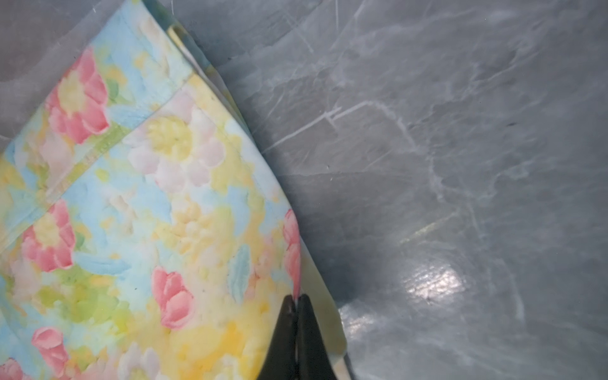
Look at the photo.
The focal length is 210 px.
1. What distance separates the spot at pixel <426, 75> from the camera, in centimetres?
10.5 centimetres
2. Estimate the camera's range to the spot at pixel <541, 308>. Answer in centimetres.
9.6 centimetres
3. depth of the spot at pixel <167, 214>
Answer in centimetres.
12.4 centimetres
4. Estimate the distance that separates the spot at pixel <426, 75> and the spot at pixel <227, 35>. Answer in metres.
0.115 metres
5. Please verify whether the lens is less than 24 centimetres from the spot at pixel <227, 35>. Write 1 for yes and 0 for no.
1
